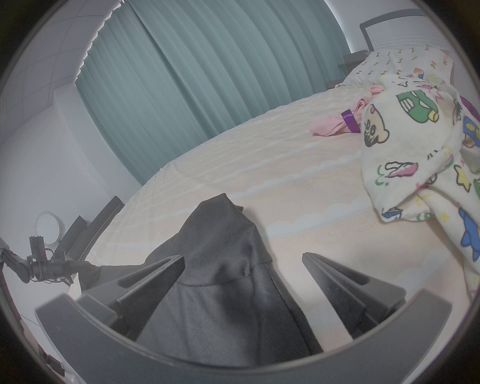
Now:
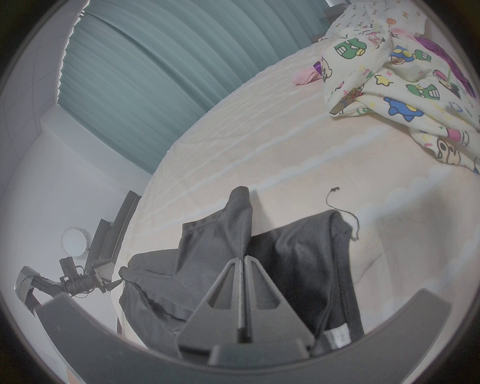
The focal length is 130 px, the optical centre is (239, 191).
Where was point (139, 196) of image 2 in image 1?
[122, 204]
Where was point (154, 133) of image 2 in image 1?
[154, 146]
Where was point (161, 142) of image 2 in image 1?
[159, 157]
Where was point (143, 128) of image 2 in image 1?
[144, 137]
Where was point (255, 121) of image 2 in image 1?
[253, 175]
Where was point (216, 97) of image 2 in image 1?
[222, 126]
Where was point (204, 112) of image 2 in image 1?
[206, 139]
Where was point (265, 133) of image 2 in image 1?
[264, 205]
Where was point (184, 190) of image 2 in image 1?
[148, 242]
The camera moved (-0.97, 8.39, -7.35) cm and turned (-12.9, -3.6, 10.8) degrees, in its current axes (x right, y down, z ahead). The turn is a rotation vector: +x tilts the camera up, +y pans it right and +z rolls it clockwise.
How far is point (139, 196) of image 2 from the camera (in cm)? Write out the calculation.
In image 1: (122, 204)
Lens distortion: too large to triangulate
Estimated depth ≈ 187.5 cm
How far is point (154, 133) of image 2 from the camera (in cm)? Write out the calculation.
In image 1: (154, 146)
Lens distortion: too large to triangulate
Estimated depth ≈ 147.7 cm
